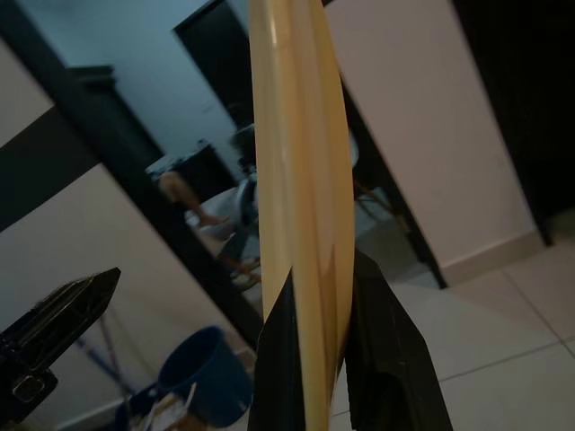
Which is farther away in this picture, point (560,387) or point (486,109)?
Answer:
Point (486,109) is farther.
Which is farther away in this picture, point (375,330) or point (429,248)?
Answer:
Point (429,248) is farther.
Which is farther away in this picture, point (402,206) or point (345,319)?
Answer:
Point (402,206) is farther.
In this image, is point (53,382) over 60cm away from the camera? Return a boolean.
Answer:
false
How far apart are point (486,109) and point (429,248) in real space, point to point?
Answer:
Just about 46.6cm.
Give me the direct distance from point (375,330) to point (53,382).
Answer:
approx 24.7cm
